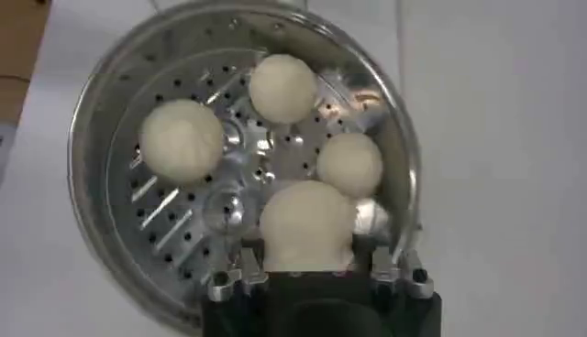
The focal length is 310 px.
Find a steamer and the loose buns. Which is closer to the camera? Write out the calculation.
Steamer: at (93, 119), depth ~ 22.0 cm
Loose buns: at (181, 142), depth ~ 25.8 cm
Compare the depths: 22.0 < 25.8
Closer to the camera: steamer
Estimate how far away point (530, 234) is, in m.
0.564
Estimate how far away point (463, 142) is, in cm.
56.5
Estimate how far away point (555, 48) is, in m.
0.710
